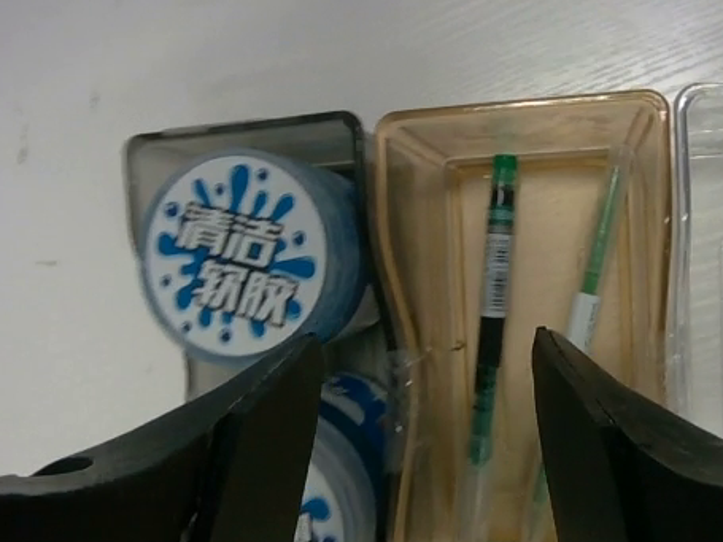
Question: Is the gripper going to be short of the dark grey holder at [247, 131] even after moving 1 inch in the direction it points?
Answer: yes

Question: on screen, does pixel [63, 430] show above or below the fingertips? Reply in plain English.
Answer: Pixel [63, 430] appears below the fingertips in the picture.

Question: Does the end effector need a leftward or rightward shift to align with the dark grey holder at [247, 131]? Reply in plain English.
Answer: Left, no doubt.

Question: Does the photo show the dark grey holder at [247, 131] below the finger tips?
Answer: No.

